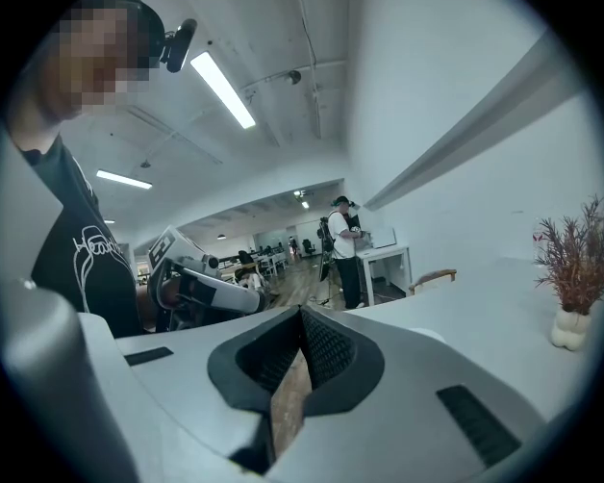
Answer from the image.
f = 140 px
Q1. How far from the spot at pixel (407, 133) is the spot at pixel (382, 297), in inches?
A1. 76.9 inches

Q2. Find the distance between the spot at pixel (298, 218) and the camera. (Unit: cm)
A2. 419.2 centimetres

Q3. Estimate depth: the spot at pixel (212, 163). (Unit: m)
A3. 3.013 metres

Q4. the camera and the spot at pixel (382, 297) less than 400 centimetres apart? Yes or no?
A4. Yes

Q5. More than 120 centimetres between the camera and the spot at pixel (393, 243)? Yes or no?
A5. Yes

